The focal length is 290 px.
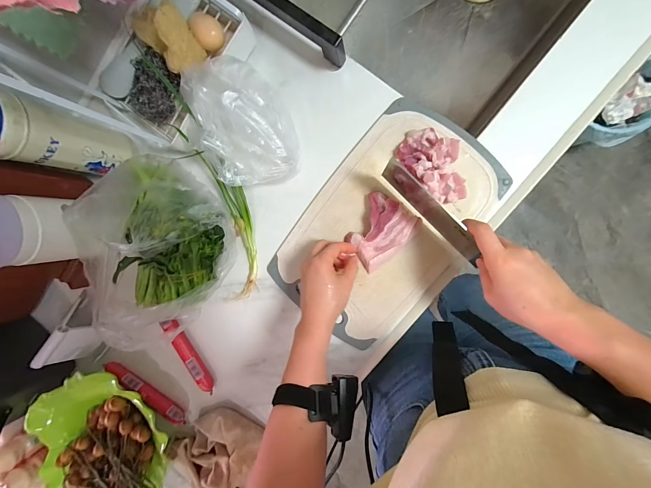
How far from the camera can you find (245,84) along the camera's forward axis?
1.274 ft

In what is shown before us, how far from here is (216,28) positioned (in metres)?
0.390

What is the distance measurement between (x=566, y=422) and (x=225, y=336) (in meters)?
0.443

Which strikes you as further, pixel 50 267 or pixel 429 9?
pixel 429 9

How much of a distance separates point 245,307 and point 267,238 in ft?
0.388

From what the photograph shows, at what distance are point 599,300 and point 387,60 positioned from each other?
120.6 centimetres

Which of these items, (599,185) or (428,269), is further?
(599,185)

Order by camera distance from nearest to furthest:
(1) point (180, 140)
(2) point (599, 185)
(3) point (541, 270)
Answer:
(3) point (541, 270) → (1) point (180, 140) → (2) point (599, 185)

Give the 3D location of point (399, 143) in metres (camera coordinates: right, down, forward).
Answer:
(0.105, -0.144, 0.418)

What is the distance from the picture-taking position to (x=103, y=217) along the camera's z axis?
34.3 centimetres

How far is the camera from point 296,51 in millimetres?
442

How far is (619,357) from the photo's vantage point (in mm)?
242

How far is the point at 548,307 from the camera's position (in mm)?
275

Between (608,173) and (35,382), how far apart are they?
1.701 meters

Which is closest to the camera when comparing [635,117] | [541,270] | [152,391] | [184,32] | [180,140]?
[541,270]

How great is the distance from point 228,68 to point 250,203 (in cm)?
18.3

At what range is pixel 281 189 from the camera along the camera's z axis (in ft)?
1.515

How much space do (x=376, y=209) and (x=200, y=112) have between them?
0.886 ft

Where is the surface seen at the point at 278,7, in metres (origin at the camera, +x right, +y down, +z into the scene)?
(-0.060, -0.305, 0.377)

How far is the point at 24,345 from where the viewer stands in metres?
0.571

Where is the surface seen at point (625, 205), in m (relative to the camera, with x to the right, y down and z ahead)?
(1.095, -0.141, 1.068)

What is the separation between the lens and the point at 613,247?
43.32 inches

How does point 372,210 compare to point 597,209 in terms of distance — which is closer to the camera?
point 372,210
